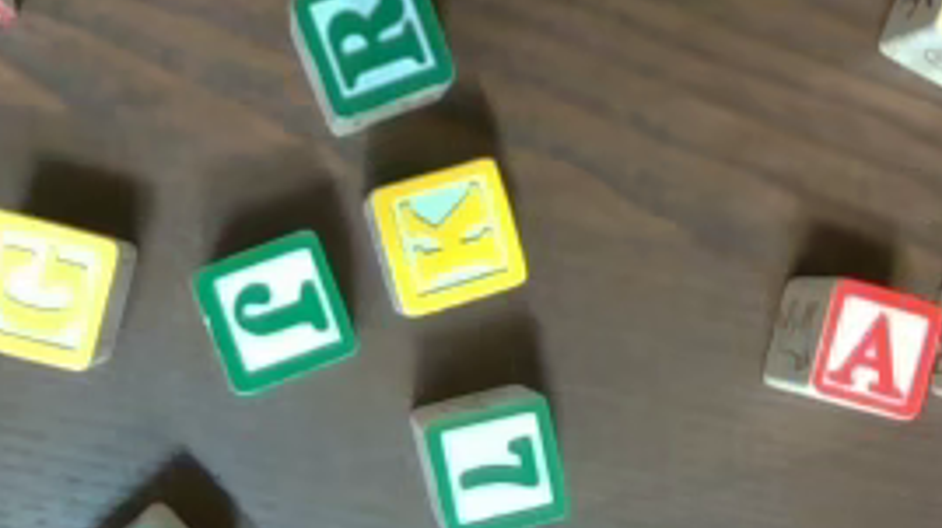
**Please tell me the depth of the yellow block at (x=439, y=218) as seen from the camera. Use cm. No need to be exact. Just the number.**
26

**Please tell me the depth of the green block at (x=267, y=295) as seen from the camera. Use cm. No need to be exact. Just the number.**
25

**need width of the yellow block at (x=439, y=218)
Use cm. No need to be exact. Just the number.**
3

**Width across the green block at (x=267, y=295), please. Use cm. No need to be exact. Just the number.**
3

